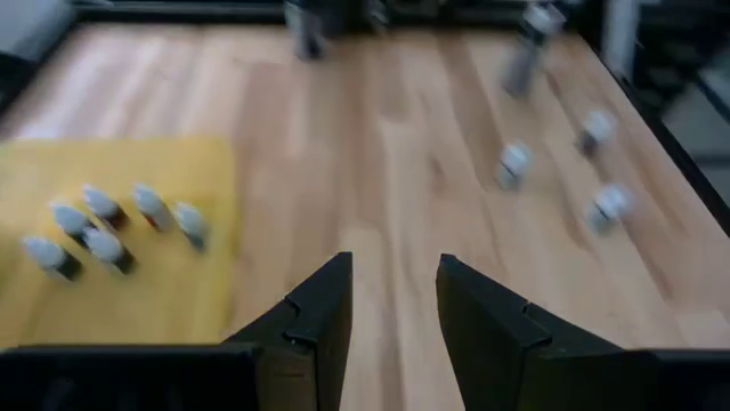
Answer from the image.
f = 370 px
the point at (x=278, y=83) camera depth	44.9 centimetres
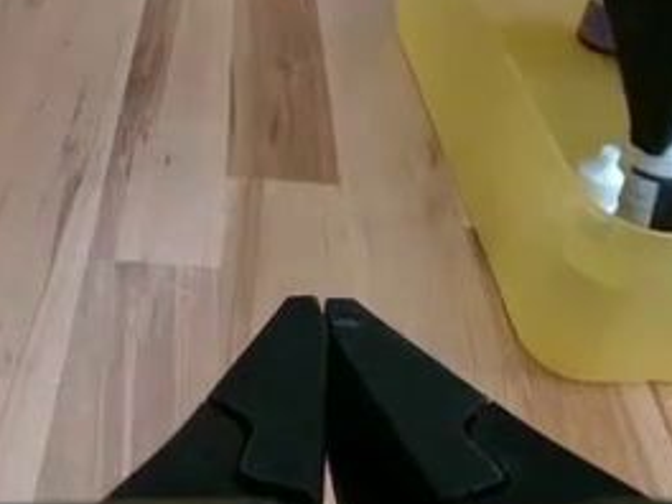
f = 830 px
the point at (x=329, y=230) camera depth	29.8 centimetres
